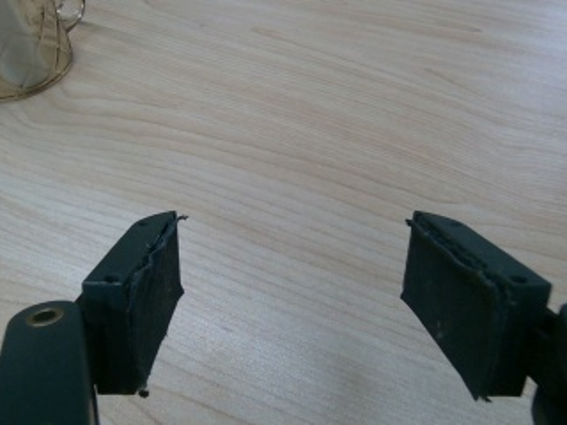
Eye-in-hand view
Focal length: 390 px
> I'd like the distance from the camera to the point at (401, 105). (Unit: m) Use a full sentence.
Measured from the camera, the point at (401, 105) is 0.221 metres away.
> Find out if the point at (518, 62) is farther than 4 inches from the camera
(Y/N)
Y.
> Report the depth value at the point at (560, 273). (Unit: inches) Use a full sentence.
The distance from the camera to the point at (560, 273) is 6.5 inches.
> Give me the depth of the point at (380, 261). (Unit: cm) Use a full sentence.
The camera sees the point at (380, 261) at a depth of 16.6 centimetres.
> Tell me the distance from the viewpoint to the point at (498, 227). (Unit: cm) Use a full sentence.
The depth of the point at (498, 227) is 17.7 centimetres.
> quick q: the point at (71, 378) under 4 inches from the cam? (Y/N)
Y.
